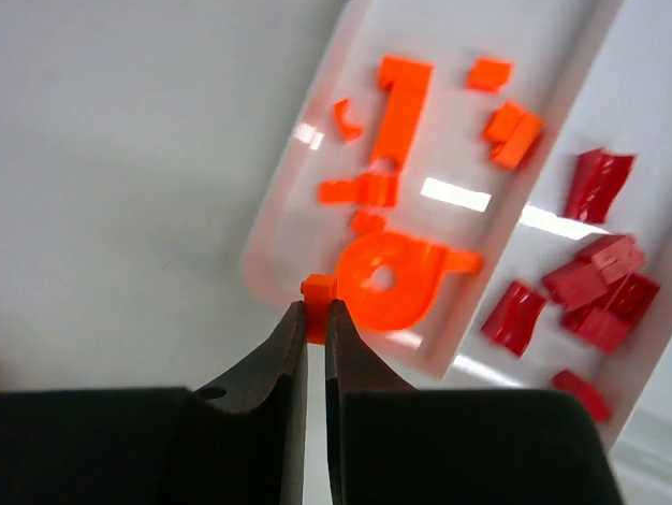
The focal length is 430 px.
- I'd like the distance from the camera to point (x=425, y=56). Report lengths in centimetres.
- Along the camera's viewing axis, point (x=425, y=56) is 20.6 centimeters out.
- What's the camera depth reading for point (x=512, y=134)? Report lengths in centimetres.
- From the lens, point (x=512, y=134) is about 19.2 centimeters away.
- How far is point (x=434, y=113) to point (x=258, y=325)? Report lengths in centimetres.
- The segment joining point (x=434, y=113) and point (x=258, y=325) has a length of 13.9 centimeters.
- How far does the camera sit from point (x=651, y=413)? Report lengths in centimetres.
- Point (x=651, y=413) has a depth from the camera of 21.1 centimeters.
- Less than 46 centimeters between the lens and point (x=121, y=70)? Return a boolean.
- true
